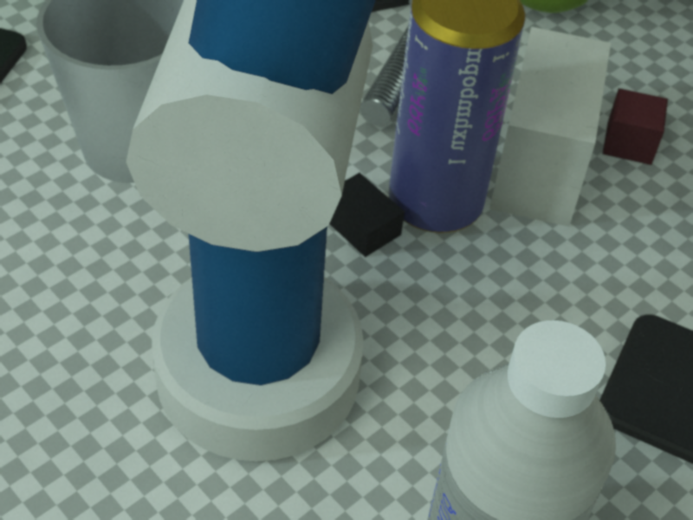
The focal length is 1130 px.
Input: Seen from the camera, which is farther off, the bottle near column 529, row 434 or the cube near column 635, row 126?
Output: cube
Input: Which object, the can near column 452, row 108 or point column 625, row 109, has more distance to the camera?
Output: point column 625, row 109
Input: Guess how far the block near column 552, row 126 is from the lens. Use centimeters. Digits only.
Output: 57.2
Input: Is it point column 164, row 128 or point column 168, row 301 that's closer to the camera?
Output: point column 164, row 128
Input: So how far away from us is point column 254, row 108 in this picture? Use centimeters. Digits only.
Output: 35.4
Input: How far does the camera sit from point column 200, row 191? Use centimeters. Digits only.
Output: 38.7
